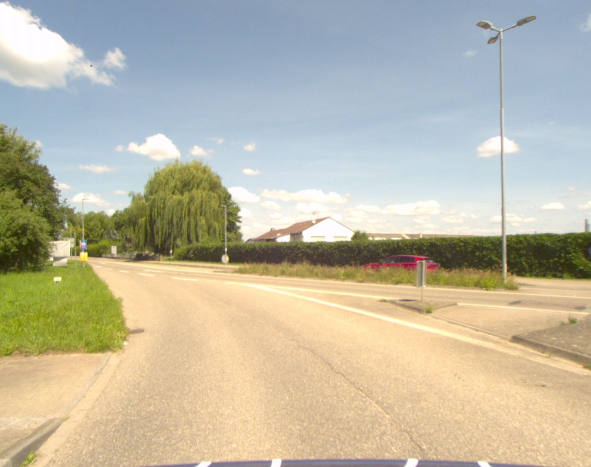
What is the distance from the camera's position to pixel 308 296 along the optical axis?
15.0 meters

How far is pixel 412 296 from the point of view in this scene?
15183 millimetres

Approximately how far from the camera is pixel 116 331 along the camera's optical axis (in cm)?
794

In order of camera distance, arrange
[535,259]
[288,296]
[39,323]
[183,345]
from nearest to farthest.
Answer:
1. [183,345]
2. [39,323]
3. [288,296]
4. [535,259]

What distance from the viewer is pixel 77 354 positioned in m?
6.43

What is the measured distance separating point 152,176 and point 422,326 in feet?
206

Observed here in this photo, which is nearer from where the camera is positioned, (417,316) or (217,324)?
(217,324)

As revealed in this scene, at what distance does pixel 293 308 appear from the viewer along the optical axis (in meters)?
12.2

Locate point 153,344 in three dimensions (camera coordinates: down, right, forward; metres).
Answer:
(2.18, -2.82, 7.65)

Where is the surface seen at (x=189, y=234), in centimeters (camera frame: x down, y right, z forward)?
(22, -1658, 6162)

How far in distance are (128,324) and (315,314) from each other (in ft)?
16.1

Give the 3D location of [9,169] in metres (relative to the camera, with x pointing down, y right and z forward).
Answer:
(-6.08, -27.56, 37.68)

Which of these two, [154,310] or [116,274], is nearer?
[154,310]

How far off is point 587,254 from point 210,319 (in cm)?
2068

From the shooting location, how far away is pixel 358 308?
478 inches

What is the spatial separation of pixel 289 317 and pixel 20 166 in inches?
1635

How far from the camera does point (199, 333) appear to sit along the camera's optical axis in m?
8.62

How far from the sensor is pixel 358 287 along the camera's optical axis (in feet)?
60.2

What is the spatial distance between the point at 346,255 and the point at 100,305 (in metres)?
22.7

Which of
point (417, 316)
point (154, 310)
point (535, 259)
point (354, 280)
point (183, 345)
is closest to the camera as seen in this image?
point (183, 345)

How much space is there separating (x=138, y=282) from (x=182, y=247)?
3885 centimetres

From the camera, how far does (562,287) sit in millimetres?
19993
